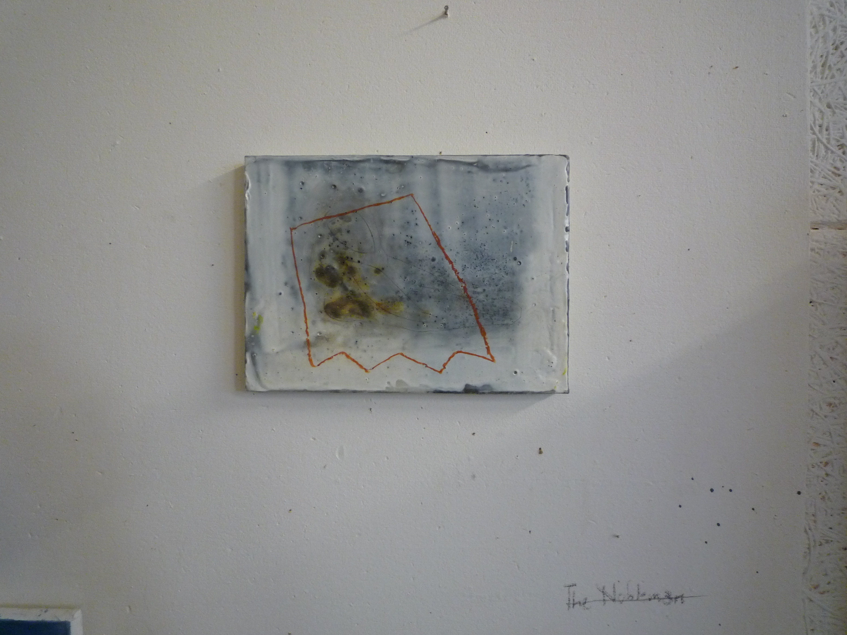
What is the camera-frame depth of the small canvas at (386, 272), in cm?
45.3
